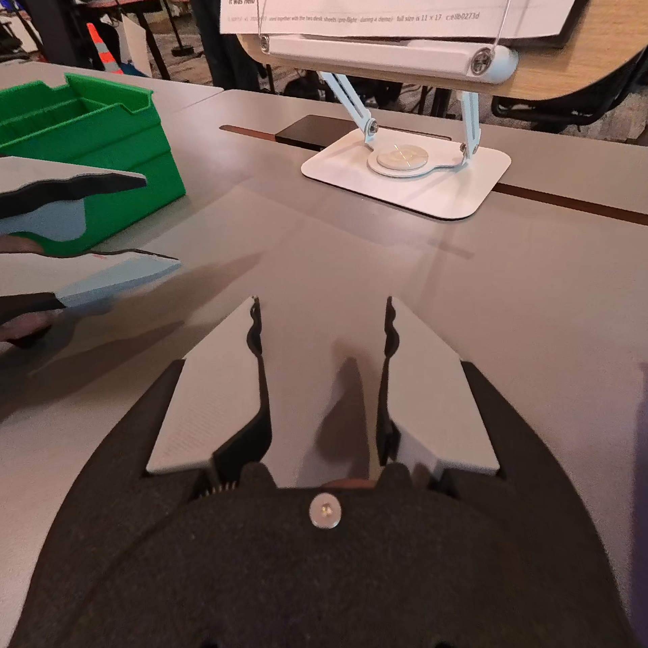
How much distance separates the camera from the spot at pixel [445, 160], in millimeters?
333 mm.
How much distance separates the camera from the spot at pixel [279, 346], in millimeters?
205 mm.
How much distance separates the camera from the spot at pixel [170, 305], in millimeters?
238 mm.
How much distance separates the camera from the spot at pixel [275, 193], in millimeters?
336 mm.
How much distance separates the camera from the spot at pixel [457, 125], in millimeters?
407 mm.
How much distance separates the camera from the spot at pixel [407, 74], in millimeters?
198 mm.
